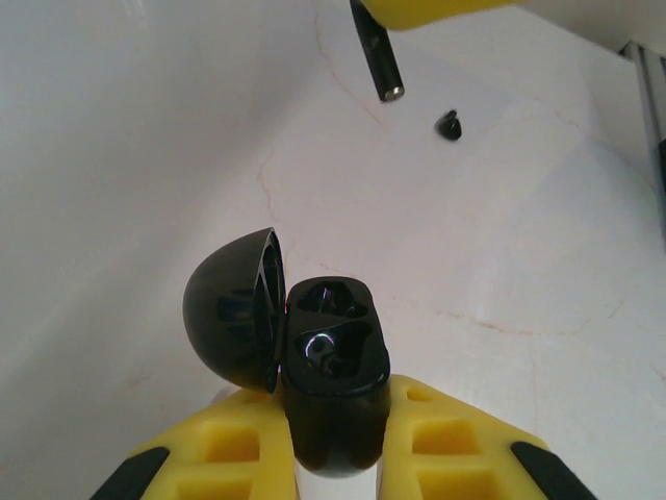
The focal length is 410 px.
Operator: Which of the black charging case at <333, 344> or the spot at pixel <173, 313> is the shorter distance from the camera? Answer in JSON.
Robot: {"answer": "black charging case at <333, 344>"}
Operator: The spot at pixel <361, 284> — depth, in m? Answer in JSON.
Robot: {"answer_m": 0.102}
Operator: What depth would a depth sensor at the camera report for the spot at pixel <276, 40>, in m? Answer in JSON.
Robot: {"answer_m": 0.306}
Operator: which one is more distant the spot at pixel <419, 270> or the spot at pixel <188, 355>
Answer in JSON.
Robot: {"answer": "spot at pixel <419, 270>"}
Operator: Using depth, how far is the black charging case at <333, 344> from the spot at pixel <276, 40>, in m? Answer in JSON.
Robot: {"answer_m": 0.287}
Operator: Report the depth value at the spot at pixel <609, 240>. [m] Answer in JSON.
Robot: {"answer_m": 0.279}
